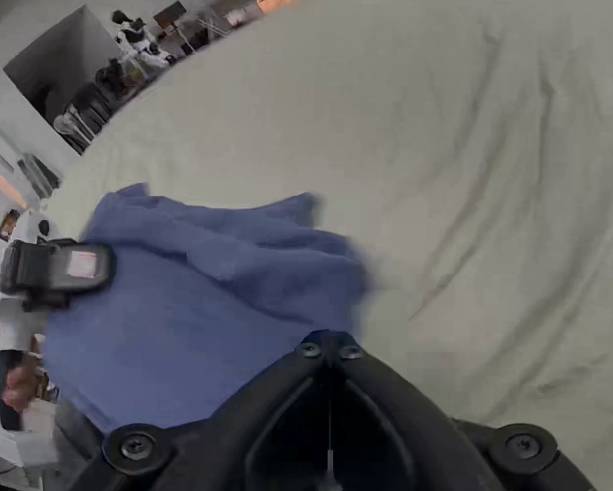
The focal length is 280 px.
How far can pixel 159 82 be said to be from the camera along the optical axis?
0.889m

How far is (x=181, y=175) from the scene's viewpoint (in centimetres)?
32.2

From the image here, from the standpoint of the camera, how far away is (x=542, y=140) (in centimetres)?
12.9

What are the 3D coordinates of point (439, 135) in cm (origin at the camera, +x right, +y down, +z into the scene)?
(9.4, -7.7, 17.0)

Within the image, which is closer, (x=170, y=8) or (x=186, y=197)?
(x=186, y=197)

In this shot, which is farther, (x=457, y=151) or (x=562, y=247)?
(x=457, y=151)

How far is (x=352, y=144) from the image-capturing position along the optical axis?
0.678ft

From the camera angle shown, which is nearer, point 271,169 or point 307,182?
point 307,182

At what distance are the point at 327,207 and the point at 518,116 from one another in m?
0.157

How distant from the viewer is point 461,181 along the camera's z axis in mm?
148

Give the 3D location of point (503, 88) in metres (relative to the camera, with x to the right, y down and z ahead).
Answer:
(0.156, -0.121, 0.159)

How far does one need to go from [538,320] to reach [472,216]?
0.067m

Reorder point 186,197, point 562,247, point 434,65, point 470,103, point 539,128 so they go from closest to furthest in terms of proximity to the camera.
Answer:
point 562,247 < point 539,128 < point 470,103 < point 434,65 < point 186,197

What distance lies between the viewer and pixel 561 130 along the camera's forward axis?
122 mm

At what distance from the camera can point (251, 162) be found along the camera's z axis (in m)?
0.259

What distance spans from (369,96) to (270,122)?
0.114 meters

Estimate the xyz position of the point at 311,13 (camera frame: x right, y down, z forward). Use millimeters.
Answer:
(0, -546, 506)

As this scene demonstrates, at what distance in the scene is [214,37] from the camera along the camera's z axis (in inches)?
149.13

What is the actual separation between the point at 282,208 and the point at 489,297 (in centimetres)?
15.2

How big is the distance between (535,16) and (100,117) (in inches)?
225.47

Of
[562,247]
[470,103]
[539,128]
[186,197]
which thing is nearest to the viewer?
[562,247]

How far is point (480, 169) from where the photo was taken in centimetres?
14.4

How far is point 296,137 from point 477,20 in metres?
0.276
